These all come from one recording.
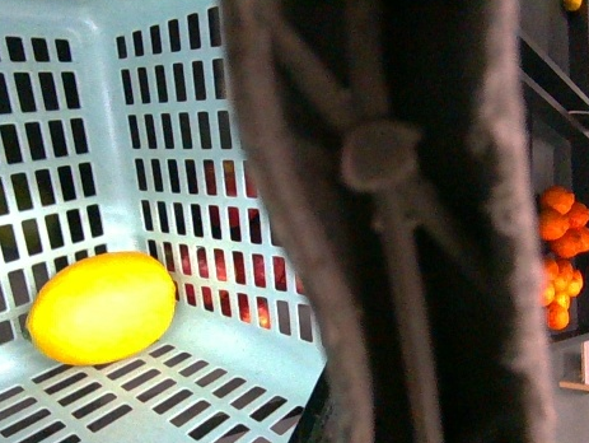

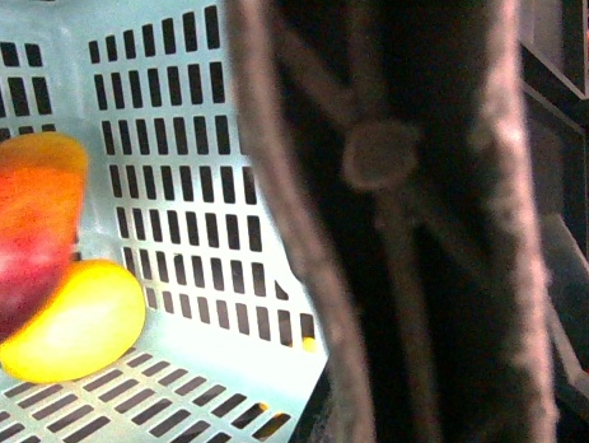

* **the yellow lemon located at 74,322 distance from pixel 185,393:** 7.4 centimeters
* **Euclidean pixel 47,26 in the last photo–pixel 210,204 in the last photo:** 14.1 centimeters
